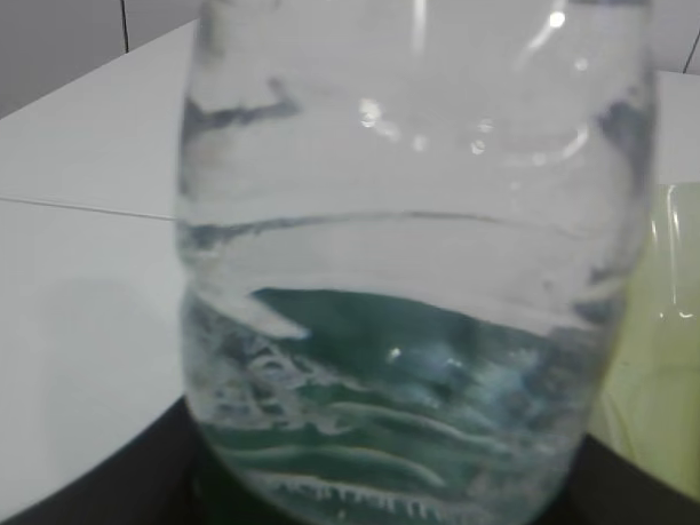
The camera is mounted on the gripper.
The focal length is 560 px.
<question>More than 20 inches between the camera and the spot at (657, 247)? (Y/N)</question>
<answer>N</answer>
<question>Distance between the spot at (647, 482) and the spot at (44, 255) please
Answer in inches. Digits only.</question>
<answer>9.4</answer>
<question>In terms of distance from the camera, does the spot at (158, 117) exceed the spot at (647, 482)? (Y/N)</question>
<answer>Y</answer>
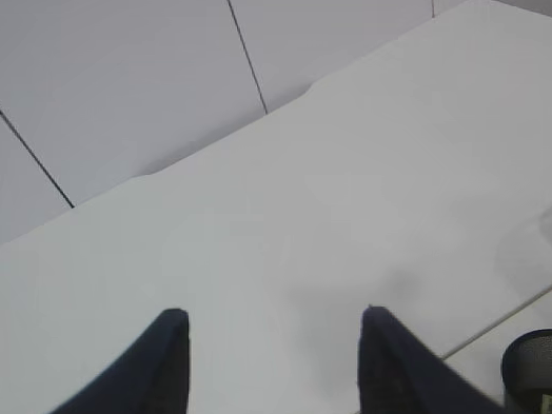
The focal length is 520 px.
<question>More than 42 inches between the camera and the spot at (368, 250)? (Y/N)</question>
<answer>N</answer>
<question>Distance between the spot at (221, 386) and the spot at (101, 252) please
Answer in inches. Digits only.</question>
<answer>13.2</answer>
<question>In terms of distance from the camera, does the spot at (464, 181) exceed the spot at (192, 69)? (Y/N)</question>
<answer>N</answer>
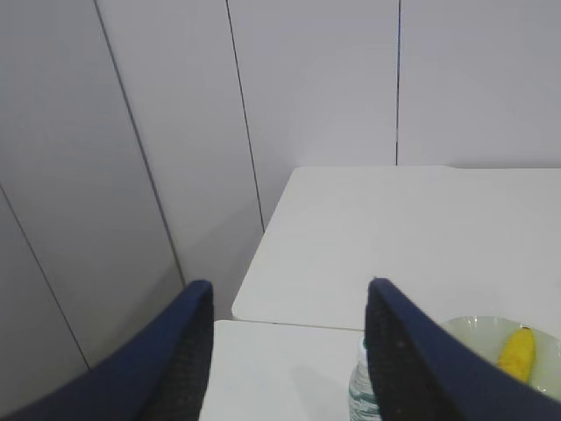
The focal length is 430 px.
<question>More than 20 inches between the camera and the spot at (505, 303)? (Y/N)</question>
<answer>Y</answer>
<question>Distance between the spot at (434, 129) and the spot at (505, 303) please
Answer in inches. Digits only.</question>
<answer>20.7</answer>
